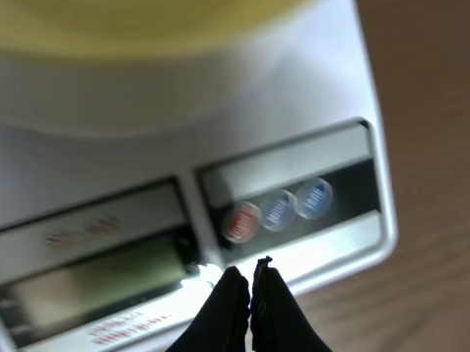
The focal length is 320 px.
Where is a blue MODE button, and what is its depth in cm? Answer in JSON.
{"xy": [314, 195], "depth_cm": 12.1}
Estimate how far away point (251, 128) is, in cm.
11.1
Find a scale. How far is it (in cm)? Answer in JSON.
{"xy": [94, 230], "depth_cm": 10.4}
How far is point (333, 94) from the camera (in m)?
0.12
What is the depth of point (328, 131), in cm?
11.8
